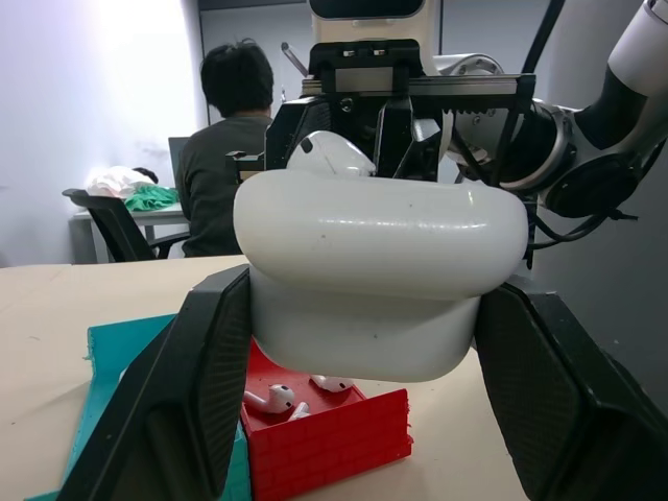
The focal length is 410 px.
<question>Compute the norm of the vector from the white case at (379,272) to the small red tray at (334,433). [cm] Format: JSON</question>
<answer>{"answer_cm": 13.5}</answer>
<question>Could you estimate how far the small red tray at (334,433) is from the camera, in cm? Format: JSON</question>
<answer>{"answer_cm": 18.3}</answer>
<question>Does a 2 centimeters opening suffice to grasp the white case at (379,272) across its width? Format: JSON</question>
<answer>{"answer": false}</answer>
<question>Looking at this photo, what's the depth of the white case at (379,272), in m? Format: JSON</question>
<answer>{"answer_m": 0.073}</answer>
